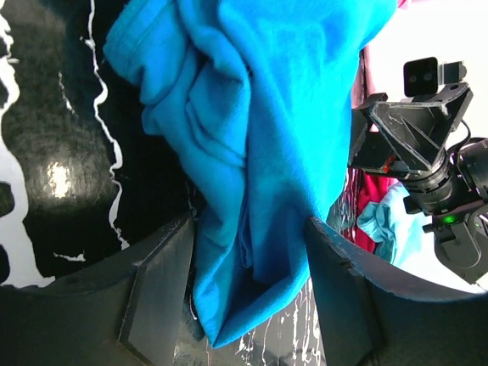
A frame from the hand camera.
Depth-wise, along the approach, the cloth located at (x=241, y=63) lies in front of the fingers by 2.0 cm.
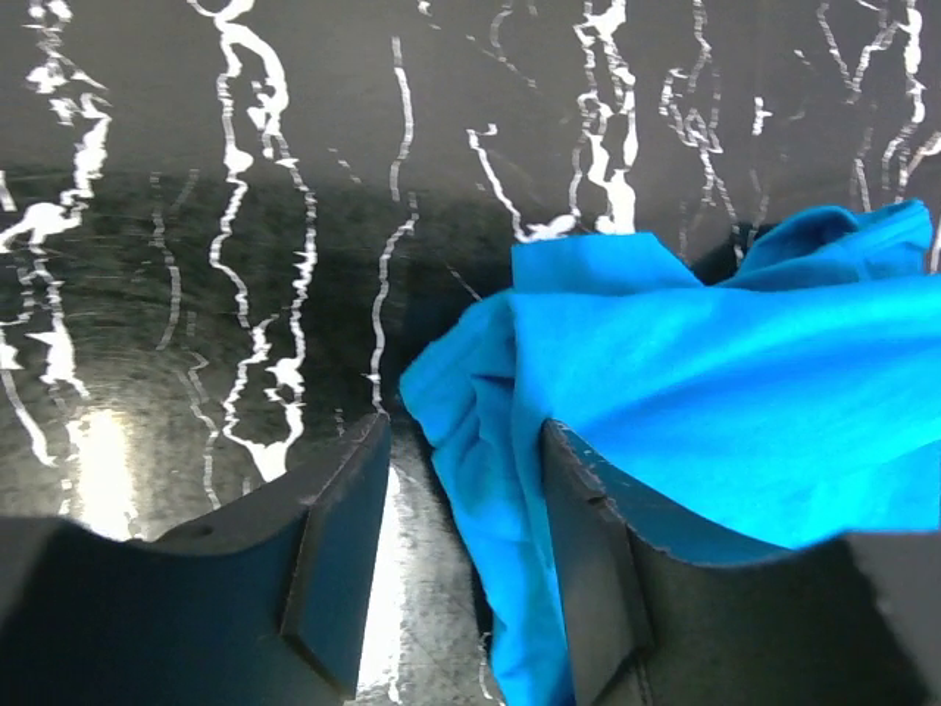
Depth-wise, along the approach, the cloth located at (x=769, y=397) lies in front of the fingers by 2.4 cm.
